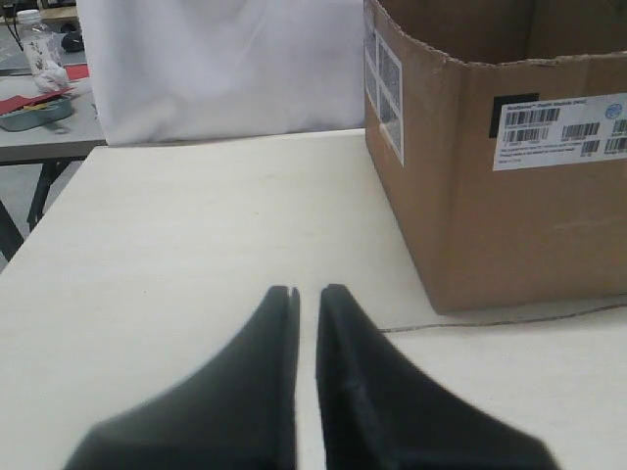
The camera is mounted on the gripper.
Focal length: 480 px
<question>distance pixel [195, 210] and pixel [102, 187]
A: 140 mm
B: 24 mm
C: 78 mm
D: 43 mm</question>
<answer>A</answer>
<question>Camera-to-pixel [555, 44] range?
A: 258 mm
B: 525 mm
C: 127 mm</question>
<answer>B</answer>
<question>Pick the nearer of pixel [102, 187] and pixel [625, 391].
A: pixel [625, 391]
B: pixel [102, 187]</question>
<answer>A</answer>
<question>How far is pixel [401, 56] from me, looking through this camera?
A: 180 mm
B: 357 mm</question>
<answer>B</answer>
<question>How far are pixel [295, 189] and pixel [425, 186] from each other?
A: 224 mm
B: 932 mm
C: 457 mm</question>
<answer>A</answer>
